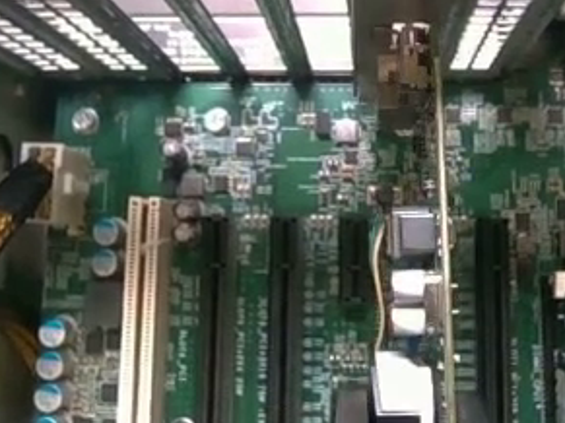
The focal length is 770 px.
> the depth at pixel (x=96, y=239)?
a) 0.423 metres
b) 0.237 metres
b
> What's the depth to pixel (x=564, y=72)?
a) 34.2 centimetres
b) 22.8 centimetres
b
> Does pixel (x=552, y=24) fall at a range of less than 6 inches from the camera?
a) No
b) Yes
a
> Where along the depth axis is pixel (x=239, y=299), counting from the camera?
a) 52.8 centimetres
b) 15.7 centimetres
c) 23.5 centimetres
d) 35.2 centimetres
c
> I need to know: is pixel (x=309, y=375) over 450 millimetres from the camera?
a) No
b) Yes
a
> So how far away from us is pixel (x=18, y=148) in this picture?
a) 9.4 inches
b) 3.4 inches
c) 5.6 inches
a
